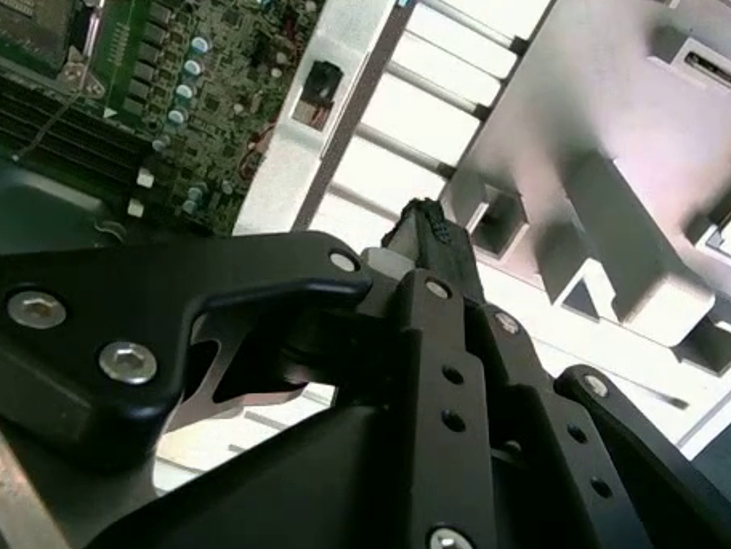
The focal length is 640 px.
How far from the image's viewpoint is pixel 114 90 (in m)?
0.343

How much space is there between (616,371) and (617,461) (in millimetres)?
365

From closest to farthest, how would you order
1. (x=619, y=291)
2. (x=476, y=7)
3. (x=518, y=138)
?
(x=619, y=291) → (x=476, y=7) → (x=518, y=138)

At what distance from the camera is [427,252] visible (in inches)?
5.74

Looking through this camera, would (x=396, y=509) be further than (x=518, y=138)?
No

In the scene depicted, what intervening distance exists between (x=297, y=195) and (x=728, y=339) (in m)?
0.316

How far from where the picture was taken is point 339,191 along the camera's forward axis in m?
0.387

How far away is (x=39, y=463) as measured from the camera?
0.073 m

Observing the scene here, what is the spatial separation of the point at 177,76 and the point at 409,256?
238 mm

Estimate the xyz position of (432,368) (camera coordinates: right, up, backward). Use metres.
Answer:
(0.010, -0.014, -0.095)

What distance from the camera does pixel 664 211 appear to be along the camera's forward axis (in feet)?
1.225

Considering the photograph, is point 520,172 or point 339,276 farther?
point 520,172

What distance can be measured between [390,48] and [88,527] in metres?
0.298

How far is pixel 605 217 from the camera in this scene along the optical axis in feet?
1.037

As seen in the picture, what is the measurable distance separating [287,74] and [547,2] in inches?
5.46

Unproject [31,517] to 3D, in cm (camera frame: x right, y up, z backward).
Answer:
(-3.7, -2.7, -7.1)

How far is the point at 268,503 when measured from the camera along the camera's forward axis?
70 mm

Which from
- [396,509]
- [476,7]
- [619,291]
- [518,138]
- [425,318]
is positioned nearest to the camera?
[396,509]

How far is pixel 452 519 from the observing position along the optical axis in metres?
0.069

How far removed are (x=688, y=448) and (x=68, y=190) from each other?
470mm

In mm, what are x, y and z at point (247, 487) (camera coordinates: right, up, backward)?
(-13, -24, -71)

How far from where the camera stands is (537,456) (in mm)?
93

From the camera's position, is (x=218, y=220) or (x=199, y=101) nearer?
(x=199, y=101)
